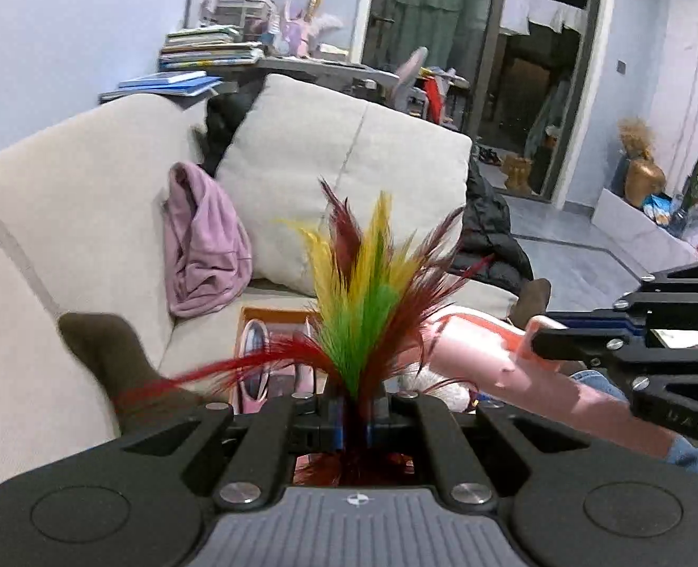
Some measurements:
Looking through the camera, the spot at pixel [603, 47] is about 1.96 meters away.
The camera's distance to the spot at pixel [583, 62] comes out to 2.20 meters.
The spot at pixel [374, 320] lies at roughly 0.12 meters from the camera.
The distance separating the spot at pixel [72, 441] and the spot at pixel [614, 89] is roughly 3.23 meters.
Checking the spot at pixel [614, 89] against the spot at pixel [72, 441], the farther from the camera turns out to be the spot at pixel [614, 89].
